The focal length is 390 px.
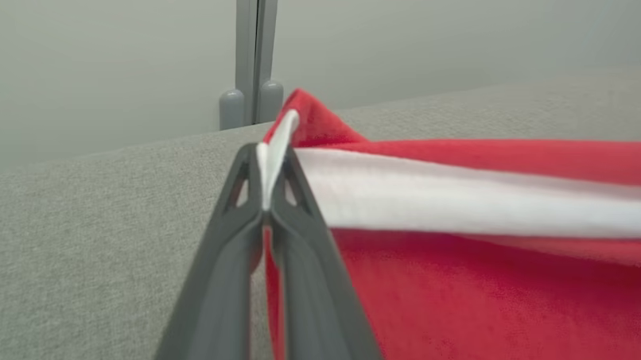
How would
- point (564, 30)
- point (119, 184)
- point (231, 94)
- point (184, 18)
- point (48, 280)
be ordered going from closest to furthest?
point (48, 280) < point (119, 184) < point (184, 18) < point (231, 94) < point (564, 30)

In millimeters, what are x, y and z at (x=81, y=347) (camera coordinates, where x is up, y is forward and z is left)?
(-73, 165, 103)

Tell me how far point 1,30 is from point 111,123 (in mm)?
173

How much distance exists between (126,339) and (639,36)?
3.523ft

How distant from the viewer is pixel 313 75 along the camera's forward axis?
2.038 feet

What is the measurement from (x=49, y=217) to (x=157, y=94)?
336 mm

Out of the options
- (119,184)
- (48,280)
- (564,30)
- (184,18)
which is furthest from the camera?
(564,30)

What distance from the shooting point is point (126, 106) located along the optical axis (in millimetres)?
505

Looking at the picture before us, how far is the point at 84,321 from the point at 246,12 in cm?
43.4

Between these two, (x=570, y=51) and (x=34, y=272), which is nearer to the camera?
(x=34, y=272)

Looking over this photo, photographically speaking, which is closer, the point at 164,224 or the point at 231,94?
the point at 164,224

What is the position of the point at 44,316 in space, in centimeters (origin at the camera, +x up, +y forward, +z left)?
(-6.4, 17.3, 12.7)

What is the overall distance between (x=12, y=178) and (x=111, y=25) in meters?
0.272

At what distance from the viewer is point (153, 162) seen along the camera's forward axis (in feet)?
0.866

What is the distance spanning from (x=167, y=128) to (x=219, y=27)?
0.170 metres

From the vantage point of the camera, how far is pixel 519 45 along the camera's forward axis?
73.6 cm

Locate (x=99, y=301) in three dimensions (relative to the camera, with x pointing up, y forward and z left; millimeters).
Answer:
(-58, 182, 105)

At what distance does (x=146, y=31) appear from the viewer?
45.3 centimetres

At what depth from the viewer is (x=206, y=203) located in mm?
238

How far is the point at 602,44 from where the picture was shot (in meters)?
0.815

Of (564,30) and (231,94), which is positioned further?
(564,30)

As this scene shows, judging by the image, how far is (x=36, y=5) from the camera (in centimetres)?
38.2

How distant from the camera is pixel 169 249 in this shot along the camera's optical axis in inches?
8.17
